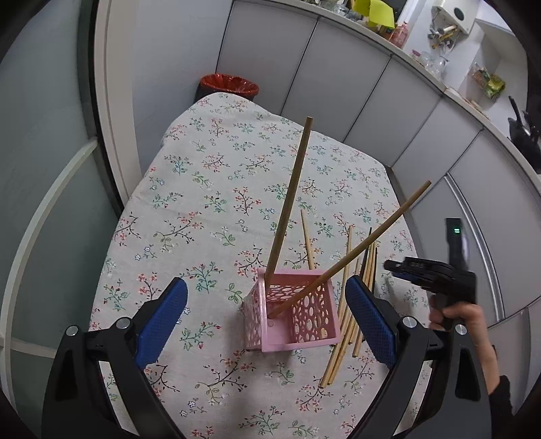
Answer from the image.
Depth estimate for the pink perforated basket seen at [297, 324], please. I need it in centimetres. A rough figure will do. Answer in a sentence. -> In this image, the depth of the pink perforated basket seen at [297, 324] is roughly 24 centimetres.
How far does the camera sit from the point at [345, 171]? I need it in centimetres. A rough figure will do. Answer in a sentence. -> From where the picture was taken, the point at [345, 171] is about 51 centimetres away.
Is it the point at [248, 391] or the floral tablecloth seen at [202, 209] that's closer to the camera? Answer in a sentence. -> Of the point at [248, 391] and the floral tablecloth seen at [202, 209], the camera is closer to the point at [248, 391].
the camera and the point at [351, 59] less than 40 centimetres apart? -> no
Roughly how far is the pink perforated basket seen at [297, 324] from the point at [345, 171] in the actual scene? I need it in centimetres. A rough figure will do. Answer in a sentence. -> The actual distance between the pink perforated basket seen at [297, 324] and the point at [345, 171] is close to 41 centimetres.
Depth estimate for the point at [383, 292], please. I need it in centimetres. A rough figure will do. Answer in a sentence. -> The z-distance from the camera to the point at [383, 292] is 33 centimetres.
